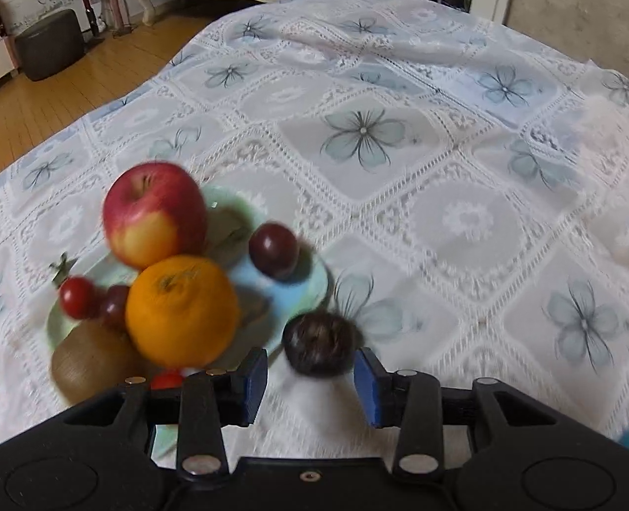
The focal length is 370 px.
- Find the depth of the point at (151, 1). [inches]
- 65.0 inches.
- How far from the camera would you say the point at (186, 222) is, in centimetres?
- 22.2 centimetres.
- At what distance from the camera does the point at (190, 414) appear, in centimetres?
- 7.7 centimetres.
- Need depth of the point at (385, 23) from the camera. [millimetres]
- 499 millimetres.
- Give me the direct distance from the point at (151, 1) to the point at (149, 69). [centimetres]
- 80.4 centimetres.
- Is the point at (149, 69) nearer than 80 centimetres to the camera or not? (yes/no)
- No.
